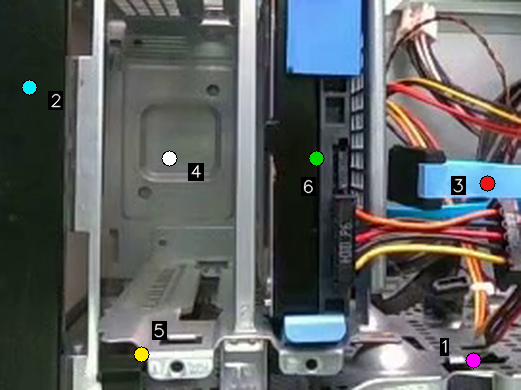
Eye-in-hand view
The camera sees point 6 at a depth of 21 centimeters.
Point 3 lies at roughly 17 centimeters from the camera.
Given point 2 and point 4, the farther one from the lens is point 4.
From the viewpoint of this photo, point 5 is 20 centimeters away.
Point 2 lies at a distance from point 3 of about 11 centimeters.
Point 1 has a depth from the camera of 25 centimeters.
